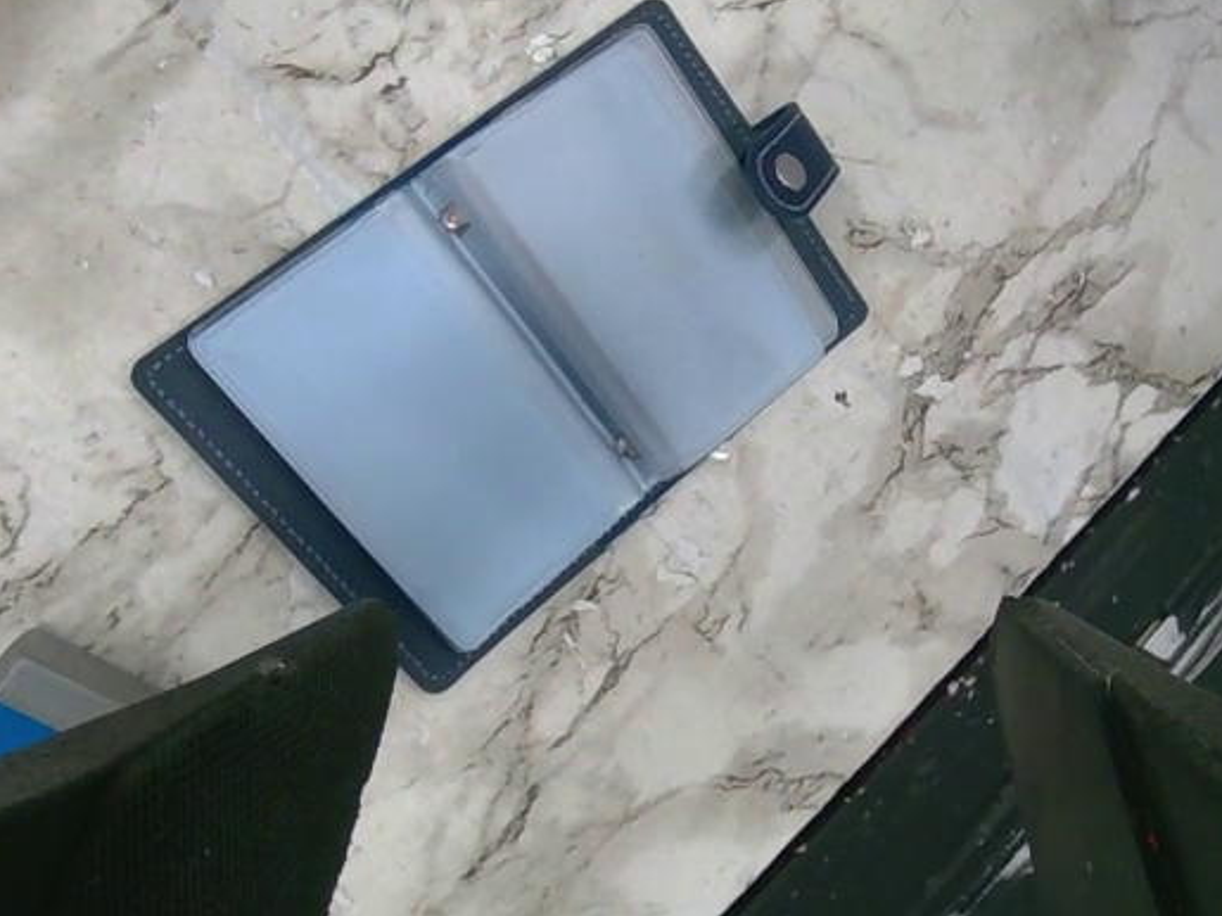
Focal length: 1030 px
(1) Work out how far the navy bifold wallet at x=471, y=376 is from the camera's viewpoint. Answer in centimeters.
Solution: 24.9 centimeters.
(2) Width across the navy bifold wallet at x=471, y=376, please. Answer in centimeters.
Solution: 10.0 centimeters.
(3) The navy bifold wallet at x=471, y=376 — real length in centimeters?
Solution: 15.9 centimeters.
